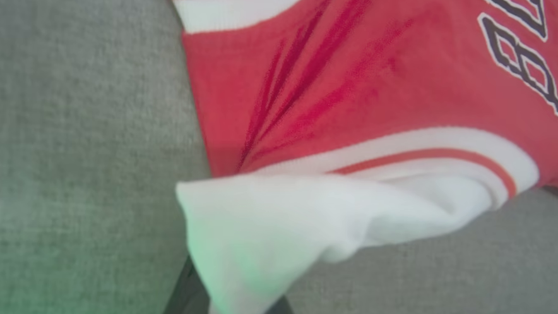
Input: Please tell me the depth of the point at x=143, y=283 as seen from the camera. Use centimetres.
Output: About 7.4 cm.
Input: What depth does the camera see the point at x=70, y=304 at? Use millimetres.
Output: Roughly 66 mm from the viewpoint.
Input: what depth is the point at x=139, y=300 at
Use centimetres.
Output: Maybe 7.3 cm.
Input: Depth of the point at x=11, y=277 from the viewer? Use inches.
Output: About 2.4 in.
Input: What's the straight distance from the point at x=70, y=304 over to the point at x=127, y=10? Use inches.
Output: Roughly 3.0 in.
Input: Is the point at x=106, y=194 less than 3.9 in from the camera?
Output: yes
